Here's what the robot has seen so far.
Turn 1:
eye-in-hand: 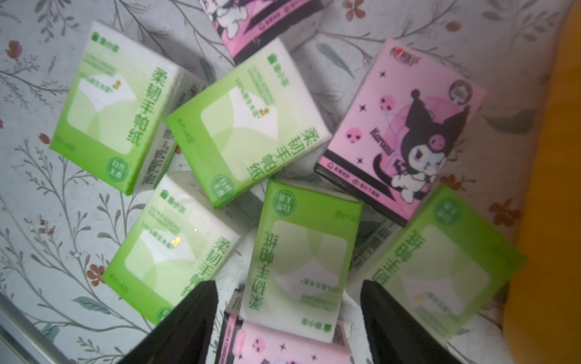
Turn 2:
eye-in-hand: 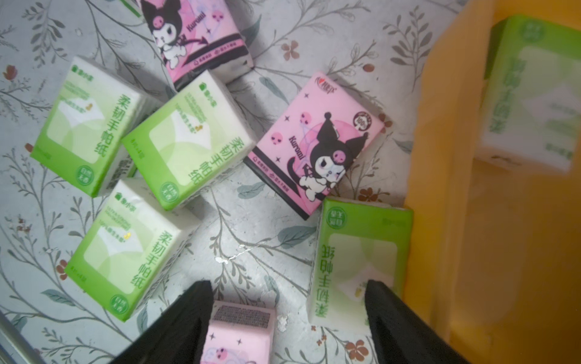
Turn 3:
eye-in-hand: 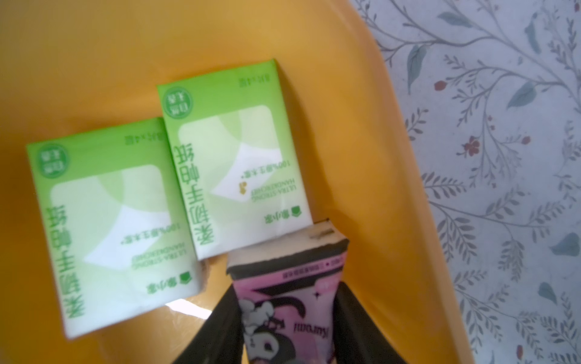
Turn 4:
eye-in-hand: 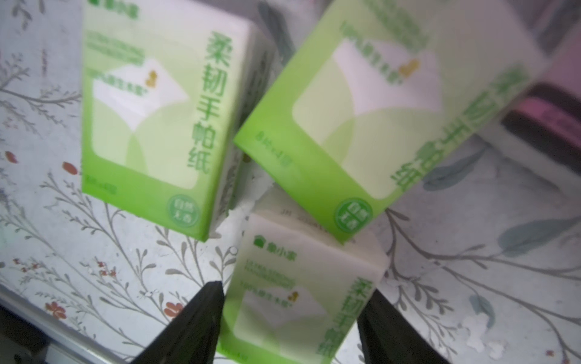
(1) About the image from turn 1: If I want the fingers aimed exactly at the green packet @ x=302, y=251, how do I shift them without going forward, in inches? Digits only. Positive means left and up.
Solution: -0.3, 0.4
